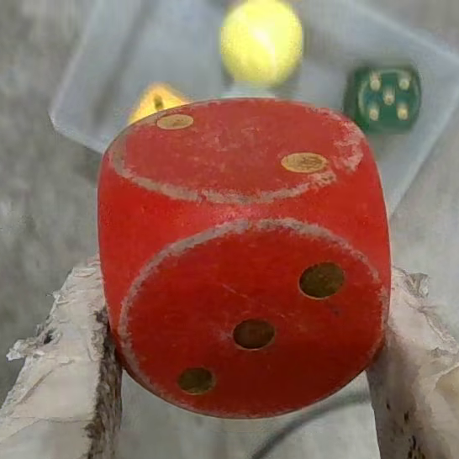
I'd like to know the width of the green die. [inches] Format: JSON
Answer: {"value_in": 2}
